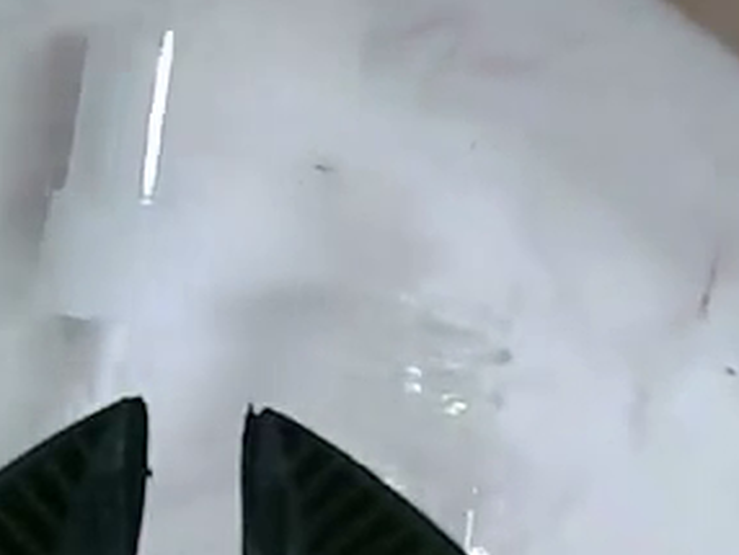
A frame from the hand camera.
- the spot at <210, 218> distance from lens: 17.5 centimetres.
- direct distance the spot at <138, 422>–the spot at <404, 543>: 3.9 centimetres.
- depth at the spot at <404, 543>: 11.4 centimetres.
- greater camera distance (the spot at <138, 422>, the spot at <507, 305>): The spot at <507, 305>.
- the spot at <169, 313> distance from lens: 17.5 centimetres.
